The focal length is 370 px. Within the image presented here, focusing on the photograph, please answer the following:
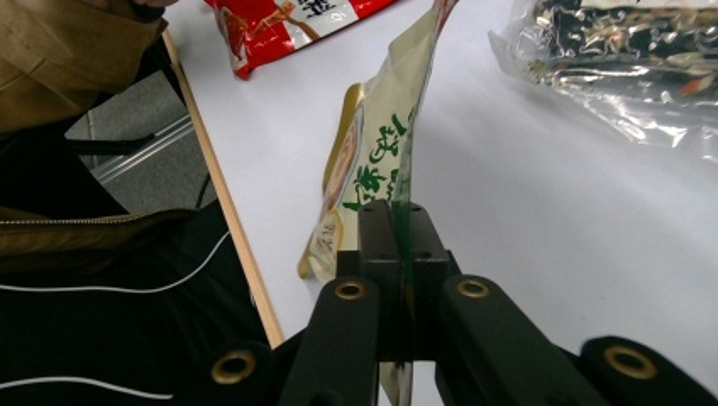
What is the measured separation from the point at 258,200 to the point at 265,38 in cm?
14.5

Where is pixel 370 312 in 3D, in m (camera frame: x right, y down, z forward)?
(0.002, 0.019, 0.064)

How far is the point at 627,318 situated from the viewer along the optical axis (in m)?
0.17

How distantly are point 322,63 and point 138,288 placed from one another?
0.794ft

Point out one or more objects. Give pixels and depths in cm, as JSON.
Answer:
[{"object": "packet", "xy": [373, 159], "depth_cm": 12.1}]

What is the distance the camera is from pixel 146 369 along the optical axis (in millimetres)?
258

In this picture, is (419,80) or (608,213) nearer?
(419,80)

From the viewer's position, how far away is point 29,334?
243 mm

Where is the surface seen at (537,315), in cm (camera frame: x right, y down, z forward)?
(8.8, 5.5, 18.1)

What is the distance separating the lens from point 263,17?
31.3cm

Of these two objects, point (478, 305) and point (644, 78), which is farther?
point (644, 78)

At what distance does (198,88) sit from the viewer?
0.33 metres

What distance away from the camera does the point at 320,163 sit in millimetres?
255

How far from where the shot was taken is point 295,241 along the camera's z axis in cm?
23.6

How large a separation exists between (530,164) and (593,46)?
0.254 feet

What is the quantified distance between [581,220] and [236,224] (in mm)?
216

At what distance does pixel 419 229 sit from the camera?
9.0 centimetres

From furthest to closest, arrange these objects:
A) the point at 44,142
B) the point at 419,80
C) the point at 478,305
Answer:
1. the point at 44,142
2. the point at 419,80
3. the point at 478,305
